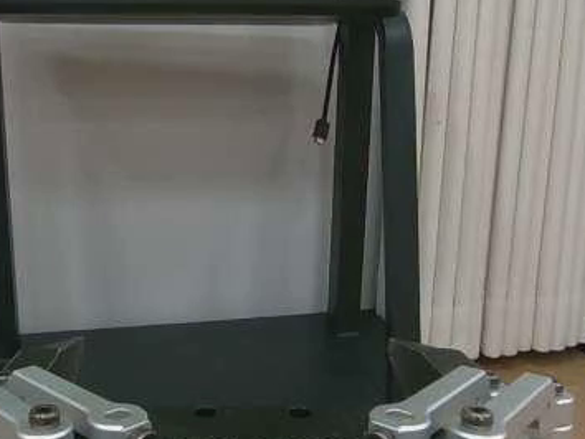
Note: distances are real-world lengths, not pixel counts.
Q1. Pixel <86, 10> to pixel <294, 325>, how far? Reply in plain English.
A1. Estimated: 0.62 m.

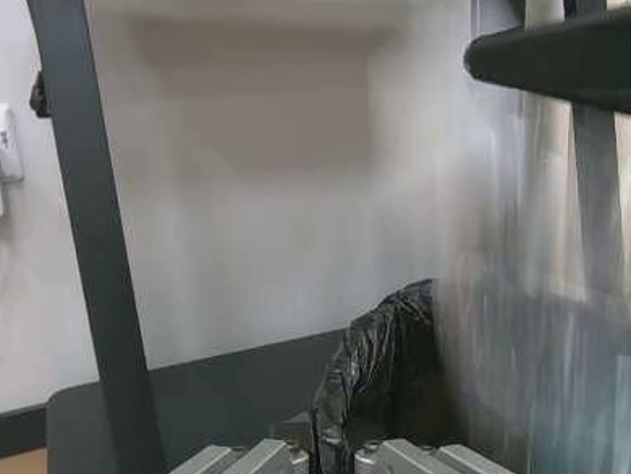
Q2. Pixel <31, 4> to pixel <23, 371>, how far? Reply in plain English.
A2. Estimated: 0.48 m.

